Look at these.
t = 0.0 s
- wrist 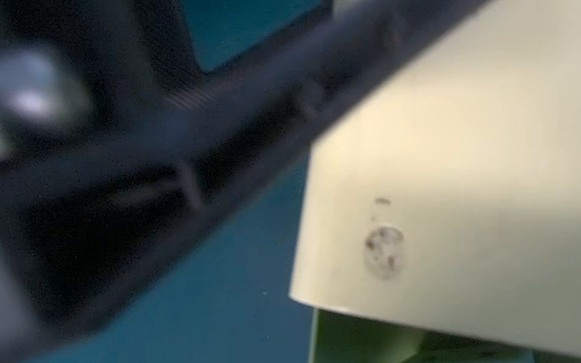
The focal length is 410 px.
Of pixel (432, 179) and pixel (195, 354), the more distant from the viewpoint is pixel (195, 354).
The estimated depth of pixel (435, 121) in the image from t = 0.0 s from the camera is 0.076 m.
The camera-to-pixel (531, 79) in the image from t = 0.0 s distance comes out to 0.067 m.
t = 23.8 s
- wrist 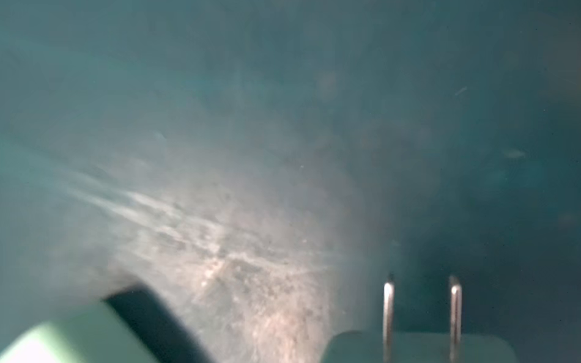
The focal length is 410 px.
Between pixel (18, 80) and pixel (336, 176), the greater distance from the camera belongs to pixel (18, 80).
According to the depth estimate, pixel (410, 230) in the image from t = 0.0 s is 0.077 m from the camera.
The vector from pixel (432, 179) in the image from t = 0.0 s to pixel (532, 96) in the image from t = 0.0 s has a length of 0.023 m.
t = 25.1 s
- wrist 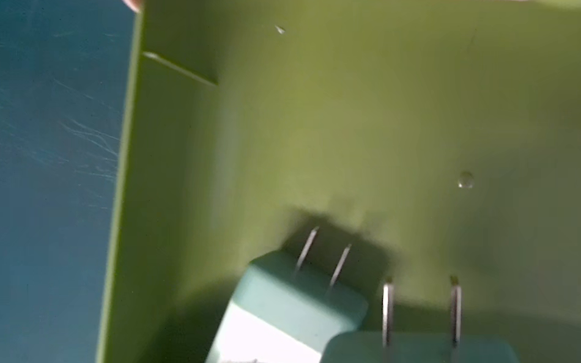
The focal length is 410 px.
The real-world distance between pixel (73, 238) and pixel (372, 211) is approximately 0.197 m.
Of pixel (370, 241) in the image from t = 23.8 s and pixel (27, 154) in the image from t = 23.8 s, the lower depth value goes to pixel (370, 241) in the image from t = 23.8 s.
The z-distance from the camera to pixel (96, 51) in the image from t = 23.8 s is 0.147 m.
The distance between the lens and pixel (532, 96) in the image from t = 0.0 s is 0.067 m.
